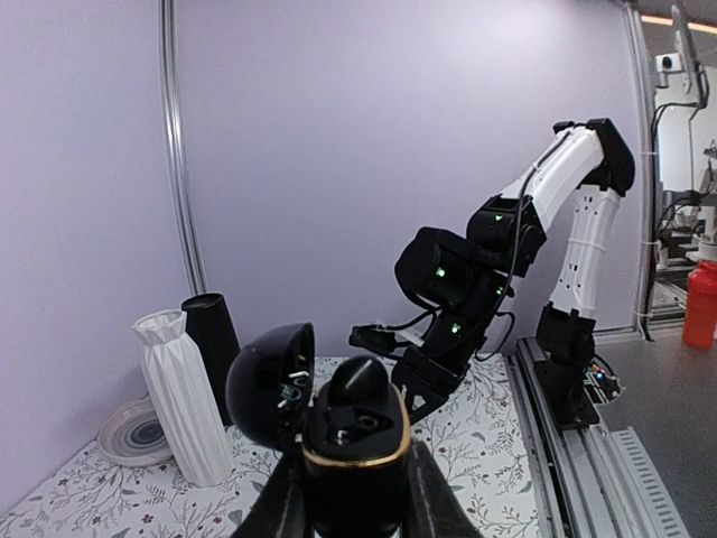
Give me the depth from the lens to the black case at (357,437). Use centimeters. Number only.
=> 7.1
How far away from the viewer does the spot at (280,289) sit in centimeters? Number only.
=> 85.1
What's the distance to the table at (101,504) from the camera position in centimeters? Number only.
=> 37.8
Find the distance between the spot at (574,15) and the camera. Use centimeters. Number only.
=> 56.5
